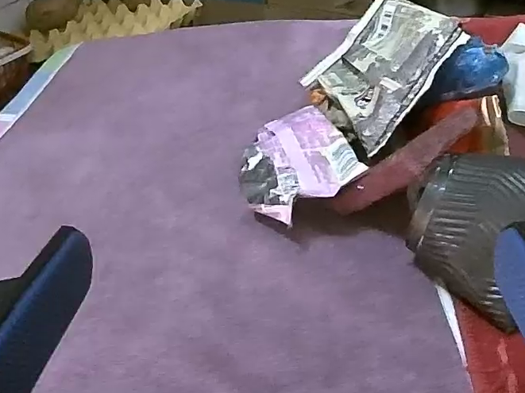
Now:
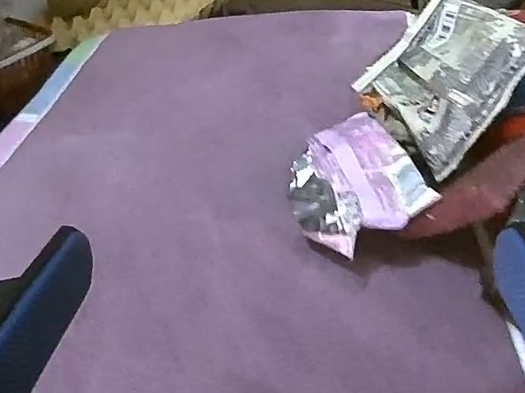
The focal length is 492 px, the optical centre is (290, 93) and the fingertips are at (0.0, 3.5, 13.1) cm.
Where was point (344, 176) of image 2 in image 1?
[285, 154]
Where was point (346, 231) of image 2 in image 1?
[285, 201]
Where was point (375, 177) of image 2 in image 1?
[313, 155]
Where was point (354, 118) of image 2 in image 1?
[301, 110]
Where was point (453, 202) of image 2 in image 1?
[379, 172]
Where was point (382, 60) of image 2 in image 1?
[328, 58]
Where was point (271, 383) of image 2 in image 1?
[226, 352]
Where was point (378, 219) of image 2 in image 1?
[313, 190]
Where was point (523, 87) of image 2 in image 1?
[448, 73]
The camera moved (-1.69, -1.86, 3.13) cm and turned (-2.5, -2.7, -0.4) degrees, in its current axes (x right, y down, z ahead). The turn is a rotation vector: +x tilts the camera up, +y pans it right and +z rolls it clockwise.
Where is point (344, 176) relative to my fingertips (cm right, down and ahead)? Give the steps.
Same point in image 1: (285, 154)
Lens distortion: small
Without the rotation = (285, 154) rotated by (2.5, 2.7, 0.4) degrees = (308, 132)
Disparity in y = 132 - 176 = -44 px
Pixels from centre = 132 - 93 = 39 px
Depth = (focal length × move down - pixels from centre × move ahead) / disparity = (492 × (-1.86) - 39 × 3.13) / (-44) = (-915.12 - 122.07) / (-44) = -1037.19 / (-44) = 23.6 cm
Right of the camera = (x - centre x) × depth / focal length = (344 - 290) × 23.6 / 492 = 2.6 cm
Down from the camera = (y - centre y) × depth / focal length = (176 - 93) × 23.6 / 492 = 4.0 cm
Offset = (right, down, depth) - fingertips = (2.6, 4.0, 23.6) - (0.0, 3.5, 13.1) = (2.6, 0.5, 10.5) cm
Between the fingers? no
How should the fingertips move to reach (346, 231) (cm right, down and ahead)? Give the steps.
Same point in image 1: (285, 201)
Lens distortion: small
Without the rotation = (285, 201) rotated by (2.5, 2.7, 0.4) degrees = (307, 179)
Disparity in y = 179 - 231 = -52 px
Pixels from centre = 179 - 93 = 86 px
Depth = (focal length × move down - pixels from centre × move ahead) / disparity = (492 × (-1.86) - 86 × 3.13) / (-52) = (-915.12 - 269.18) / (-52) = -1184.3 / (-52) = 22.8 cm
Right of the camera ≈ 2.7 cm
Down from the camera ≈ 6.6 cm
Offset = (right, down, depth) - fingertips = (2.7, 6.6, 22.8) - (0.0, 3.5, 13.1) = (2.7, 3.1, 9.7) cm
Between the fingers? no
